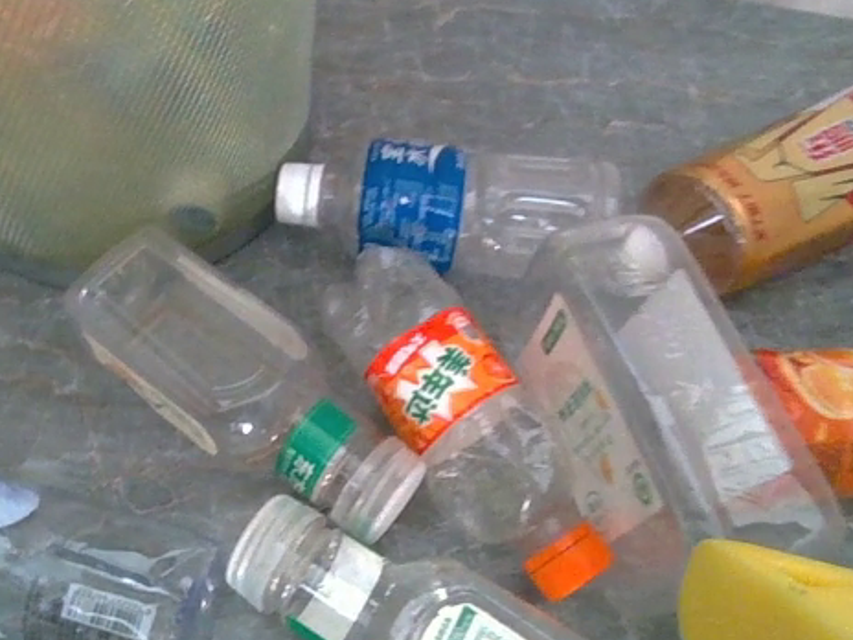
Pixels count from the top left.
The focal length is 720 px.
**If the robot picked up the orange-filled bottle at <771, 201>, which horizontal direction would it need to carry it to reach the orange-label bottle at <440, 366>?**
left

**Is the orange cap at <580, 554> right or left of the gripper's fingertips from this viewpoint?**
right

**Down or up in the picture: which way must the orange-filled bottle at <771, 201> go to end up at the orange-label bottle at <440, 366>?**
down

**With respect to the picture, does the orange cap at <580, 554> head down or up to reach the orange-label bottle at <440, 366>?**
up

**Does 13 inches of forward motion overshoot the orange-label bottle at <440, 366>, in terms of where the gripper's fingertips end up? Answer yes or no.**
yes

